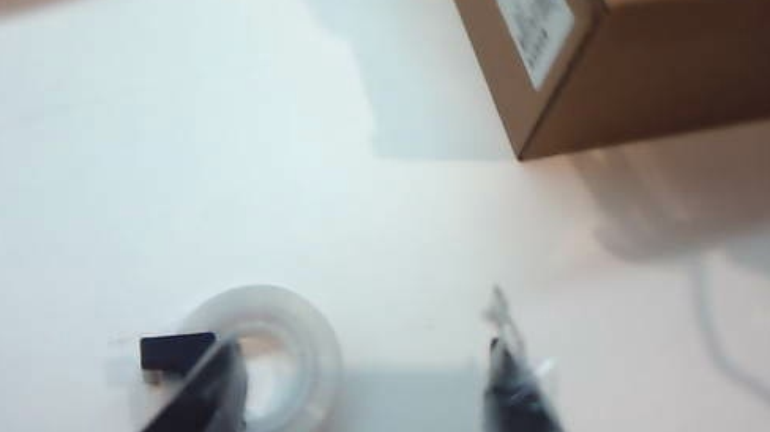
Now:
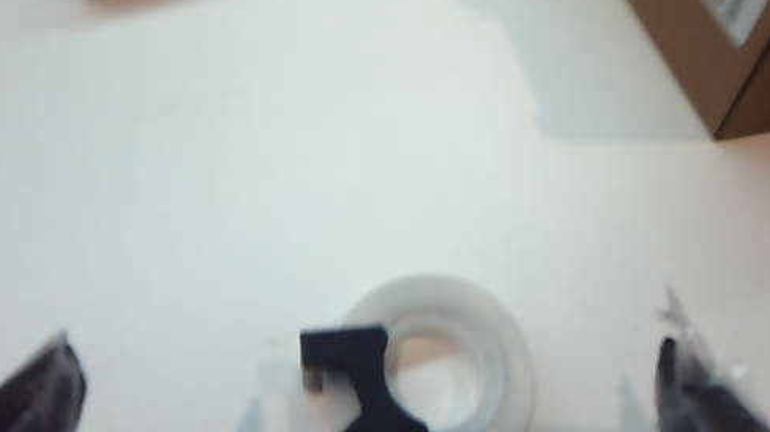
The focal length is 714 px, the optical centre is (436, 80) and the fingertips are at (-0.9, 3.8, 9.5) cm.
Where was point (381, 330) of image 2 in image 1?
[211, 334]
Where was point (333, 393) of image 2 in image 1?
[167, 386]
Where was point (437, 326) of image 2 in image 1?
[262, 329]
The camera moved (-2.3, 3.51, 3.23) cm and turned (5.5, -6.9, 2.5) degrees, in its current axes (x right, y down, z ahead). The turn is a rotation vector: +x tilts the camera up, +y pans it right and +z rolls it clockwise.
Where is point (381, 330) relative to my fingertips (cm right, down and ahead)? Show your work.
In image 1: (211, 334)
Lens distortion: small
With the camera's turn undone = (211, 334) rotated by (-5.5, 6.9, -2.5) degrees = (308, 413)
Parallax in y = 413 - 330 = 83 px
Pixels from centre = 413 - 80 = 333 px
Depth = (focal length × move down - pixels from centre × move ahead) / parallax = (714 × 3.51 - 333 × 3.23) / 83 = (2506.14 - 1075.59) / 83 = 1430.55 / 83 = 17.2 cm
Right of the camera = (x - centre x) × depth / focal length = (381 - 436) × 17.2 / 714 = -1.3 cm
Down from the camera = (y - centre y) × depth / focal length = (330 - 80) × 17.2 / 714 = 6.0 cm
From the fingertips = (right, down, depth) - fingertips = (-1.3, 6.0, 17.2) - (-0.9, 3.8, 9.5) = (-0.4, 2.2, 7.7) cm
Between the fingers? no
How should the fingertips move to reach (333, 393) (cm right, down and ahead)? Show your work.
In image 1: (167, 386)
Lens distortion: small
With the camera's turn undone = (167, 386) rotated by (-5.5, 6.9, -2.5) degrees = (266, 468)
Parallax in y = 468 - 393 = 75 px
Pixels from centre = 468 - 80 = 388 px
Depth = (focal length × move down - pixels from centre × move ahead) / parallax = (714 × 3.51 - 388 × 3.23) / 75 = (2506.14 - 1253.24) / 75 = 1252.9 / 75 = 16.7 cm
Right of the camera = (x - centre x) × depth / focal length = (333 - 436) × 16.7 / 714 = -2.4 cm
Down from the camera = (y - centre y) × depth / focal length = (393 - 80) × 16.7 / 714 = 7.3 cm
From the fingertips = (right, down, depth) - fingertips = (-2.4, 7.3, 16.7) - (-0.9, 3.8, 9.5) = (-1.5, 3.5, 7.2) cm
Between the fingers? no
